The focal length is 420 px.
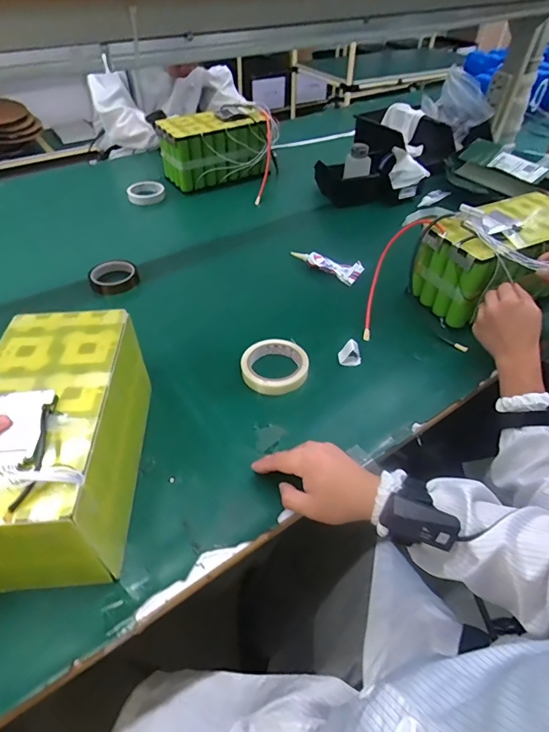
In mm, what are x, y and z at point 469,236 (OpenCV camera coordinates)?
(306, -203, 663)

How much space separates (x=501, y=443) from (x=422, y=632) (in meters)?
0.272

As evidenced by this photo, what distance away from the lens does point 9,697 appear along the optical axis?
0.376m

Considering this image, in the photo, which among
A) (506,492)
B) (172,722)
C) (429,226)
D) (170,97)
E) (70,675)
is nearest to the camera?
(70,675)

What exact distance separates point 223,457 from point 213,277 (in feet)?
1.430

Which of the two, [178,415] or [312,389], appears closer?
[178,415]

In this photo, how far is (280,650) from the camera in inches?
34.98

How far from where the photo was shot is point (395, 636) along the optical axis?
0.539 meters

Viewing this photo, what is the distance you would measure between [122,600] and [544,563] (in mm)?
407

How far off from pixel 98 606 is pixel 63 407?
206mm

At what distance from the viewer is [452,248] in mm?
651

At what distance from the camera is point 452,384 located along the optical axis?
2.126ft

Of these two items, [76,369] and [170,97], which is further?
[170,97]

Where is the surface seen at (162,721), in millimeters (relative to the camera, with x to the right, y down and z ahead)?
(-131, 415, 494)

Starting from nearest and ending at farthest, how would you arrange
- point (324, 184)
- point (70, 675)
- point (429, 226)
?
1. point (70, 675)
2. point (429, 226)
3. point (324, 184)

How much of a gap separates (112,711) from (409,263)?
0.772m

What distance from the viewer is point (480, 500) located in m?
0.461

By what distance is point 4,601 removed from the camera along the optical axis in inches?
16.98

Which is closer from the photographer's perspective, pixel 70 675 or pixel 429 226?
pixel 70 675

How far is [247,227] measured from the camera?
110.1cm

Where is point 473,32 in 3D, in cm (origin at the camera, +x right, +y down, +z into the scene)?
(84.7, -142.1, 180.1)

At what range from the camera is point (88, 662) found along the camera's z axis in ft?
1.300

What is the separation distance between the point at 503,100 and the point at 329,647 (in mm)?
1140
